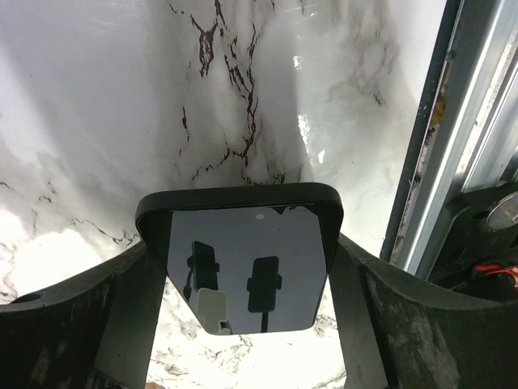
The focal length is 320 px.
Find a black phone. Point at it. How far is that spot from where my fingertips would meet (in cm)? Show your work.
Where the fingertips would meet: pixel (248, 238), depth ≈ 14.9 cm
Black phone: pixel (245, 251), depth ≈ 12.7 cm
Ahead = object depth - fingertip depth = 12.7 - 14.9 = -2.2 cm
Right of the fingertips ≈ 0.0 cm
Down from the fingertips ≈ 0.2 cm
Straight-line distance = √(ahead² + right² + down²) = √((-2.2)² + 0.0² + 0.2²) = 2.2 cm
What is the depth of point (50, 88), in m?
0.100
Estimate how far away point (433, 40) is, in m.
0.113
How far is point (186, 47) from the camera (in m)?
0.100
